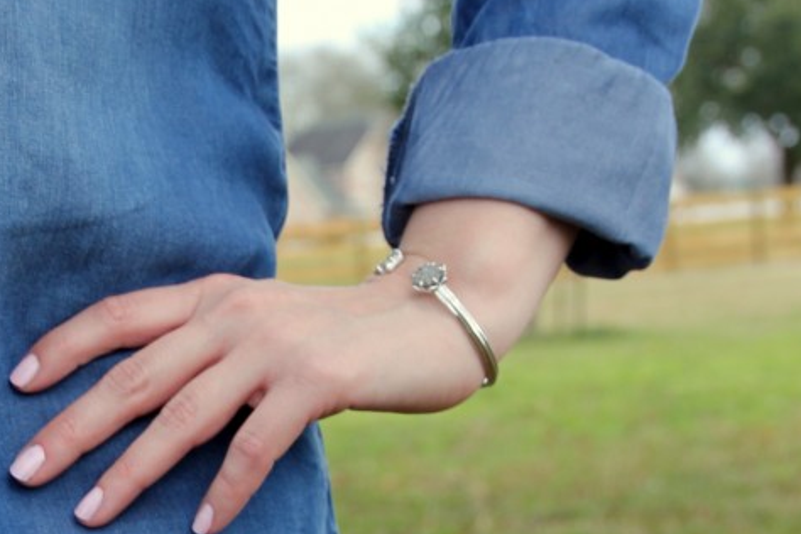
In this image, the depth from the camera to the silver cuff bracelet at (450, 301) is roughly 112.5 cm.
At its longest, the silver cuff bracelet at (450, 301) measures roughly 6.9 cm.
